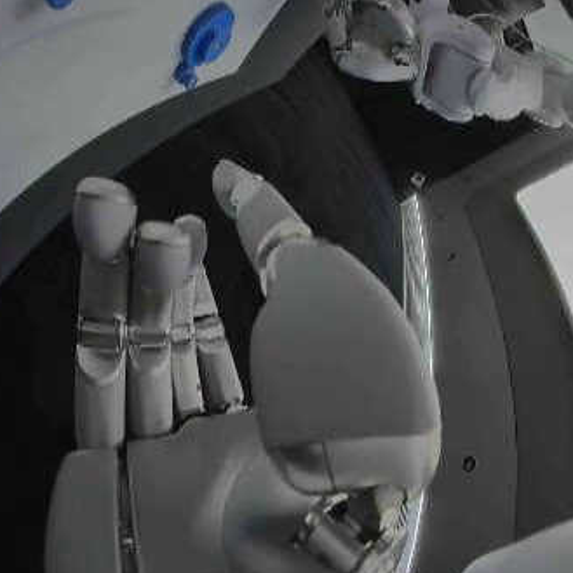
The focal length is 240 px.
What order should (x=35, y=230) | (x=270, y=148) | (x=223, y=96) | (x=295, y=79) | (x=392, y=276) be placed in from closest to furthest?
(x=35, y=230), (x=223, y=96), (x=270, y=148), (x=295, y=79), (x=392, y=276)

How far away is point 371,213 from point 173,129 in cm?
211.1

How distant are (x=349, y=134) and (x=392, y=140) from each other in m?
0.966

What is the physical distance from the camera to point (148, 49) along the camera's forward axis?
124 millimetres

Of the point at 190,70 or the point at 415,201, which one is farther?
the point at 415,201

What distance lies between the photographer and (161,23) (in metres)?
0.112

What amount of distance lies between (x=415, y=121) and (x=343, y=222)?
1.869 meters

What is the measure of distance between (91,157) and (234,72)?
264 millimetres

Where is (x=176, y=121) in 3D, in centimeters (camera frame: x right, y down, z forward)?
(-16.0, -20.3, 29.5)

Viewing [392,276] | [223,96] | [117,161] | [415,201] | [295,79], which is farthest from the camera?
[415,201]

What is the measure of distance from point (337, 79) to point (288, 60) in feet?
7.106

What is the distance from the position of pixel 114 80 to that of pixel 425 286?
2913 mm

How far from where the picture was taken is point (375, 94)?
7.670ft

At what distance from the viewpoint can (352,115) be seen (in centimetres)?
226.3

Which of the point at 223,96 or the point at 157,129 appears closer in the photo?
the point at 157,129

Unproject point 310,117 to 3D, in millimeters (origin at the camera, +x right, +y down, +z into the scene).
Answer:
(209, -988, 1570)

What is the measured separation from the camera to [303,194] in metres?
1.345

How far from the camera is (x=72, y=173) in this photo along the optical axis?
0.499ft

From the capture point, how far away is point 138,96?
0.522ft

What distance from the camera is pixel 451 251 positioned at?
241.9 cm

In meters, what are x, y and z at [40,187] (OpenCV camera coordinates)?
(-0.203, -0.067, 0.119)

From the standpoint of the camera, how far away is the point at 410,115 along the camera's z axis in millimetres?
2395

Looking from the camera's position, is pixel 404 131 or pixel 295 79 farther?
pixel 404 131
